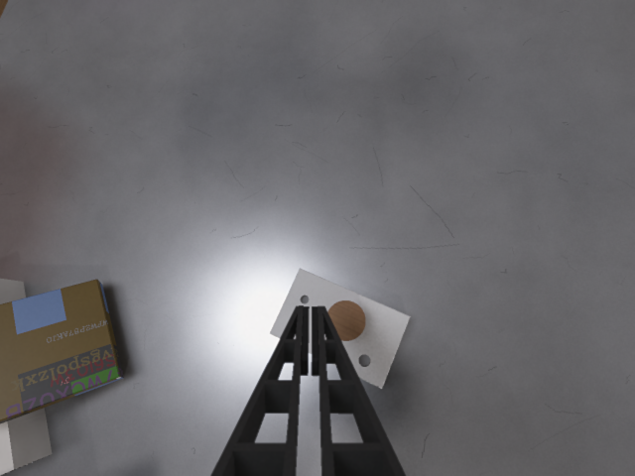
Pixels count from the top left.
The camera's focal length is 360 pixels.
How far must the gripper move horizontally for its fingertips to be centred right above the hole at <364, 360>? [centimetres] roughly 3 cm
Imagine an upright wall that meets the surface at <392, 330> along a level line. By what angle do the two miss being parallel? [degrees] roughly 90 deg
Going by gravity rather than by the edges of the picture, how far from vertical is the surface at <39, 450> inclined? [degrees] roughly 0 deg
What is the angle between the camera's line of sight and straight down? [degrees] roughly 16 deg
